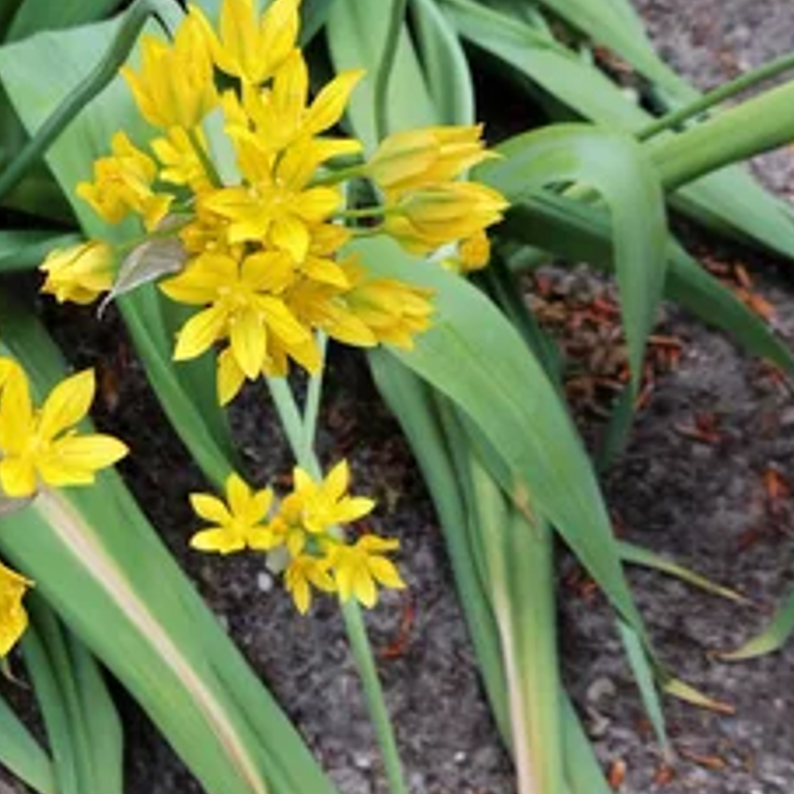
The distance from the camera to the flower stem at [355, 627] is 0.387 meters.
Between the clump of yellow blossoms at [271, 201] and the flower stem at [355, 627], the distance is 0.132 meters.
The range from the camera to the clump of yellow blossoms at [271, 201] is 0.276 meters.
